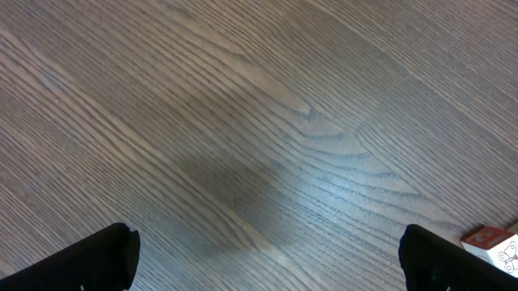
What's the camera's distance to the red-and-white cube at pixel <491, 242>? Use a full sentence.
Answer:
The z-distance from the camera to the red-and-white cube at pixel <491, 242> is 22.3 centimetres.
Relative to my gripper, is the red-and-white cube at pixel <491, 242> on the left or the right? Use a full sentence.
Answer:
Aligning the TCP with the red-and-white cube at pixel <491, 242> requires a shift to the right.
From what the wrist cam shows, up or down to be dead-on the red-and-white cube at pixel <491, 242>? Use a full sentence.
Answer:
To point right at the red-and-white cube at pixel <491, 242>, the image-frame shift for the gripper is down.
